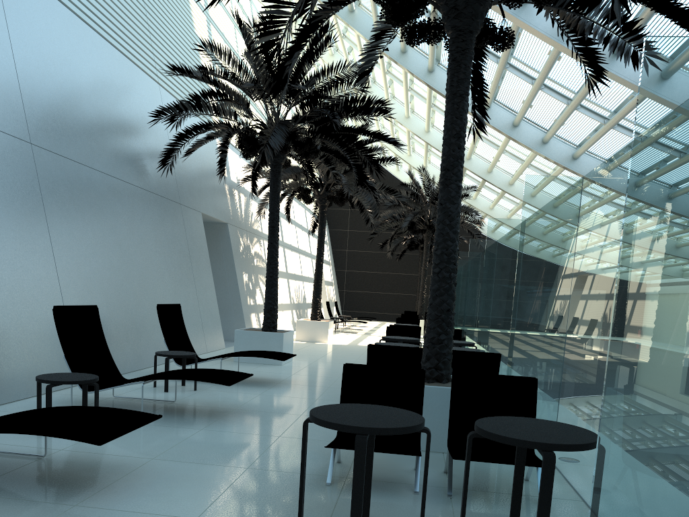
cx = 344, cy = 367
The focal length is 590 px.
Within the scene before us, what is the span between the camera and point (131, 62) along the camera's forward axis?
1131 centimetres

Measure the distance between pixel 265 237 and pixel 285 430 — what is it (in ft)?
48.3

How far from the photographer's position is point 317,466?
4998 mm

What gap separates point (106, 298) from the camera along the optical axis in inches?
361

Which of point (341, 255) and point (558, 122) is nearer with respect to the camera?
point (558, 122)

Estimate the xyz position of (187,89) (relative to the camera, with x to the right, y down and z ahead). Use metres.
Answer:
(-3.82, -6.75, 14.26)

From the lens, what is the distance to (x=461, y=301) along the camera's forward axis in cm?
1384

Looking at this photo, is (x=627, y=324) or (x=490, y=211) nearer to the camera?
(x=627, y=324)

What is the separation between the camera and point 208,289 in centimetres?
1375

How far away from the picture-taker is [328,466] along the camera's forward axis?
5.02m

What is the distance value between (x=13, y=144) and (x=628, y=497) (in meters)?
8.05

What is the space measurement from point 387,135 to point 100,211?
18.4 ft

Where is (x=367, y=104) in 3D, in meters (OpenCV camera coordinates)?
(0.44, -5.02, 11.19)

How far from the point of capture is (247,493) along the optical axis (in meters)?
4.25

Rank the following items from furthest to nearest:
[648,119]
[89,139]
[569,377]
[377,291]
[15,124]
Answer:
1. [377,291]
2. [89,139]
3. [15,124]
4. [569,377]
5. [648,119]

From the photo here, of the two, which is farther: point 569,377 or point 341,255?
point 341,255

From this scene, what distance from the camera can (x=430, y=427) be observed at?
569cm

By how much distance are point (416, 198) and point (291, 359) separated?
13.0 meters

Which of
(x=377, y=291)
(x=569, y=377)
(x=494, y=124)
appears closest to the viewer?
(x=569, y=377)

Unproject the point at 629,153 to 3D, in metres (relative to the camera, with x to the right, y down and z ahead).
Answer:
(1.99, -1.50, 4.10)

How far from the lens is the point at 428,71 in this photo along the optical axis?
1678cm

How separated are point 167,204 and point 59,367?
17.9 ft

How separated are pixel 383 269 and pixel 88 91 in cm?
2743
